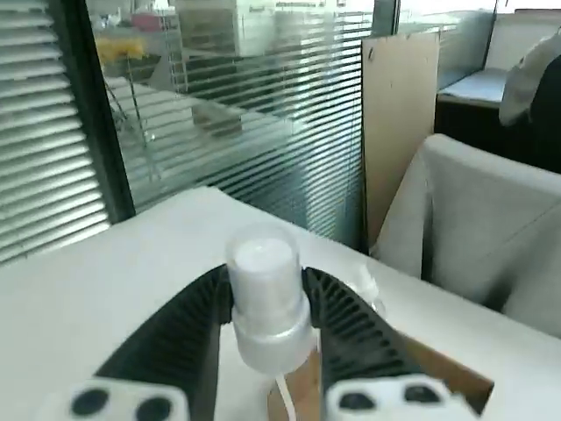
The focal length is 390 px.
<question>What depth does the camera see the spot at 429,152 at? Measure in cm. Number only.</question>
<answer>48.9</answer>
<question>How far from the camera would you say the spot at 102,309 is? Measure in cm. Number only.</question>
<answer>52.9</answer>
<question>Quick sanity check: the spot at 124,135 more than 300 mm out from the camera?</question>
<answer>yes</answer>
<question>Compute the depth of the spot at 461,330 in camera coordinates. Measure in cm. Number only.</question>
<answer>47.3</answer>
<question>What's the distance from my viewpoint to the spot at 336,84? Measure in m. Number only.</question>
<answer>1.117</answer>
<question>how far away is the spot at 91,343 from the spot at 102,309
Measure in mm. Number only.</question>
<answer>58</answer>
